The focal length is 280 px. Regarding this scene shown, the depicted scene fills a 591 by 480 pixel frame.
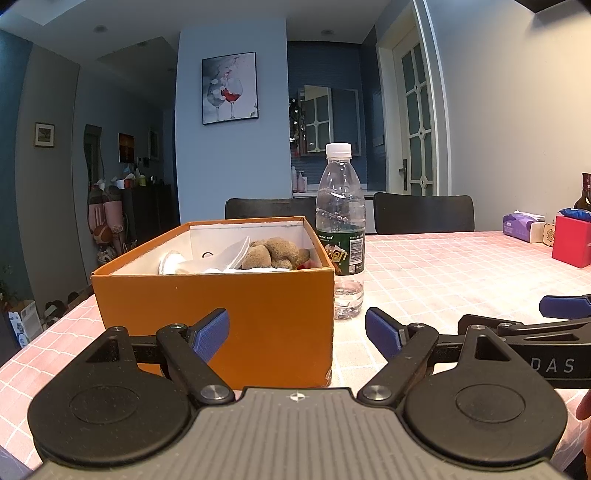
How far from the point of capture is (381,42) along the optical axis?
5.496 feet

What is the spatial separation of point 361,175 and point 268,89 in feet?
3.951

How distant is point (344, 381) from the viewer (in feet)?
0.751

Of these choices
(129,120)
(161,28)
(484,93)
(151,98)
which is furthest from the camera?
(151,98)

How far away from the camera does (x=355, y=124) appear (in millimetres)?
2391

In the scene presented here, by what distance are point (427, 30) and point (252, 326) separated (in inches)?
67.31

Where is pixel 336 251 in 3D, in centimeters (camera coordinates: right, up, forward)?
(3.9, -0.7, 30.0)

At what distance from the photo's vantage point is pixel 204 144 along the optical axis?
184.3cm

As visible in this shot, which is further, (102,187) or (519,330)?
(102,187)

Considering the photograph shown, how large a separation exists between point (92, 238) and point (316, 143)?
2364 millimetres

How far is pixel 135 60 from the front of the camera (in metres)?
1.978

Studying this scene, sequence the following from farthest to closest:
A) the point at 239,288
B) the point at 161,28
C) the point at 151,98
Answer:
the point at 151,98, the point at 161,28, the point at 239,288

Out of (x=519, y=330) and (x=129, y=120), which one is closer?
(x=519, y=330)

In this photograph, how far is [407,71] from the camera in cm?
162.8

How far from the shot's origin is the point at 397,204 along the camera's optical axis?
91.0 centimetres

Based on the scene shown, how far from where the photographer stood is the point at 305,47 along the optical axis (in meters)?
2.137

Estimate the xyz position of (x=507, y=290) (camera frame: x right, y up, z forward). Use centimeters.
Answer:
(35.5, -7.8, 37.2)

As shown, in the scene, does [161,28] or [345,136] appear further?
[345,136]

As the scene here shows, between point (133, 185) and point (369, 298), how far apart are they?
308.0 centimetres

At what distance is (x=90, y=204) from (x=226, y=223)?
2.622 m

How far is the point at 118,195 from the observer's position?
2.398m

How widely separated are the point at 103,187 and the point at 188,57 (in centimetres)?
160.8

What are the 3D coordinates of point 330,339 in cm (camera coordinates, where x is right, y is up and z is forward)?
(2.1, -6.7, 18.6)
